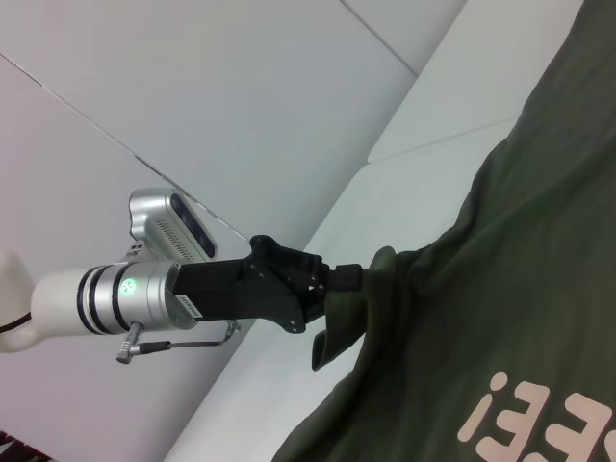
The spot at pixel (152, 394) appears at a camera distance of 902 mm.
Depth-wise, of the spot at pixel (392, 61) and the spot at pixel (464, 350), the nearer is the spot at pixel (464, 350).
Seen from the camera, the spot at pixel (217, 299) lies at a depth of 448 mm.
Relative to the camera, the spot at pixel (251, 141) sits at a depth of 945 mm.
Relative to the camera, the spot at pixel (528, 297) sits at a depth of 402 mm.
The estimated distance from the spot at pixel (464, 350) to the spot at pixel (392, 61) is 720 mm.
